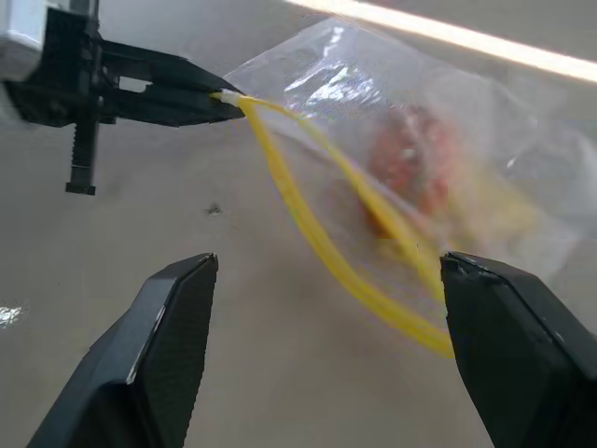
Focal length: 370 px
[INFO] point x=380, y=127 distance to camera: 25.0 cm.
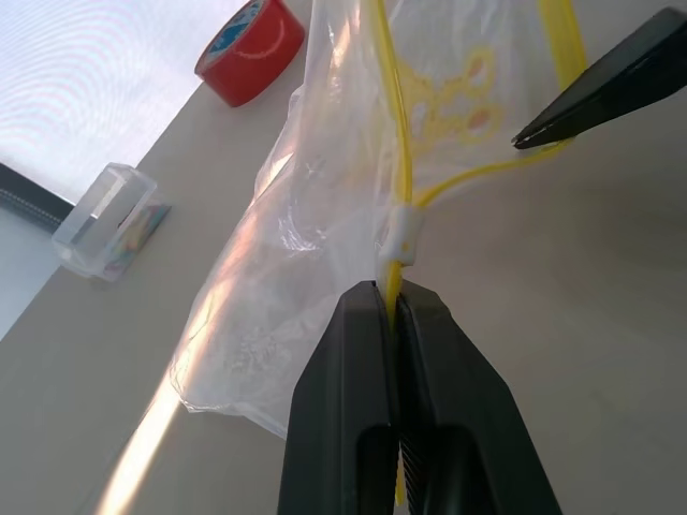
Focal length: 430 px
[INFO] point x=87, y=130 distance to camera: 71.7 cm.
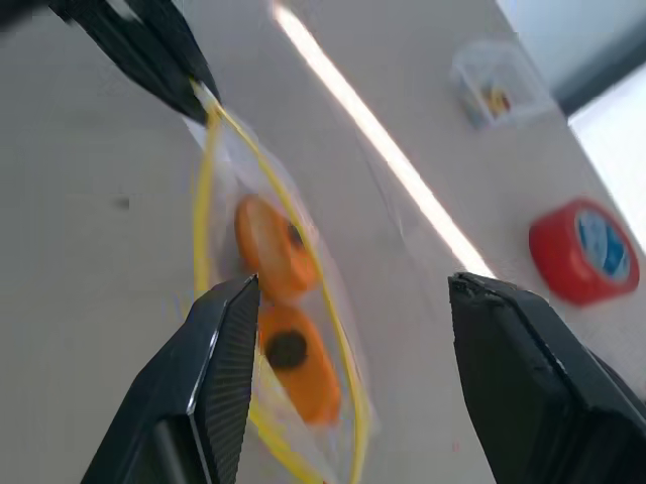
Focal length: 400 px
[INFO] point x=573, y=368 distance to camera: 6.1 cm.
